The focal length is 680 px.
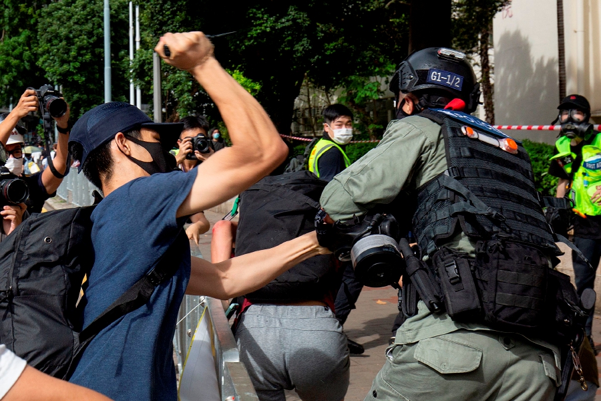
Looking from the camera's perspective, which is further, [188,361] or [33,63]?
[33,63]

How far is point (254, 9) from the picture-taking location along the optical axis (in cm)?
1767

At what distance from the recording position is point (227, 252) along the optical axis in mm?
3791

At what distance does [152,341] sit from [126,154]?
0.63 metres

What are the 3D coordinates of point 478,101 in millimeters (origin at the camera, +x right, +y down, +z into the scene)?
(737, -411, 2814)

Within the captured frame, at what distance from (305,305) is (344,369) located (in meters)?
0.35

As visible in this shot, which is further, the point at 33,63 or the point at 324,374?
the point at 33,63

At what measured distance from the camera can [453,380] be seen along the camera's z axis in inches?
89.2

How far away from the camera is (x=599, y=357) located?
18.4ft

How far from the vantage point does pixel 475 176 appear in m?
2.37

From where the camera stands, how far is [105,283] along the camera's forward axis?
2.03 metres

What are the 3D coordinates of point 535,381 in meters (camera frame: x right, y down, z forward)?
(0.79, 0.61, 2.28)

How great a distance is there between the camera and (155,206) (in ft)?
6.56

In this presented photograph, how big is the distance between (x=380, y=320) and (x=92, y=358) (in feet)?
17.8

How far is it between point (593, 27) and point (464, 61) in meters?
9.80

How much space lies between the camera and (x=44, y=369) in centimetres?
185

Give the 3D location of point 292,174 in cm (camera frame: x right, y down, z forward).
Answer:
(-4, -13, 333)

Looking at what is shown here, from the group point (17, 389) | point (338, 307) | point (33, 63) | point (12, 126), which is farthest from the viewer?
point (33, 63)

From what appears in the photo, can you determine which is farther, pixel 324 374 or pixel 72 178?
pixel 72 178

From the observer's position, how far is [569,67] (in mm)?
11711

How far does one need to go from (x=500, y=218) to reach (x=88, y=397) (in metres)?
1.45

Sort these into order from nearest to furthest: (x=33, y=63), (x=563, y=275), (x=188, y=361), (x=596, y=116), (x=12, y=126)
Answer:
1. (x=563, y=275)
2. (x=188, y=361)
3. (x=12, y=126)
4. (x=596, y=116)
5. (x=33, y=63)

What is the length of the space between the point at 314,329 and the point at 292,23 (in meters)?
15.4
